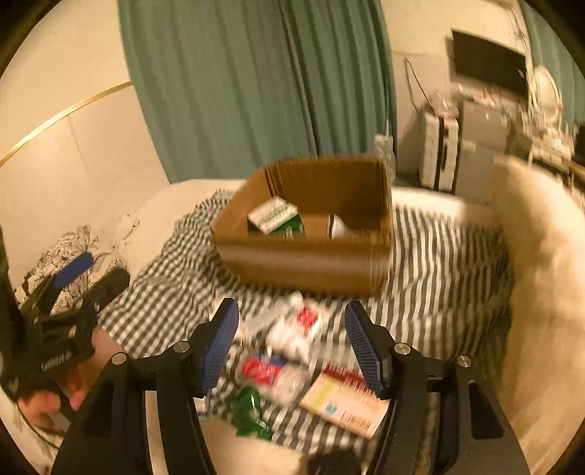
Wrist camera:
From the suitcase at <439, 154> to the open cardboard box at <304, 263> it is 1580 mm.
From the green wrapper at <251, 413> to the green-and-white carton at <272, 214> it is 333 mm.
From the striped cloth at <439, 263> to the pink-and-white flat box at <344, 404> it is 295 mm.
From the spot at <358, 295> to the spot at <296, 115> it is 2095 mm.
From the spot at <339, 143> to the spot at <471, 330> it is 2187 mm.
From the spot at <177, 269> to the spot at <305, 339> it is 314 mm.
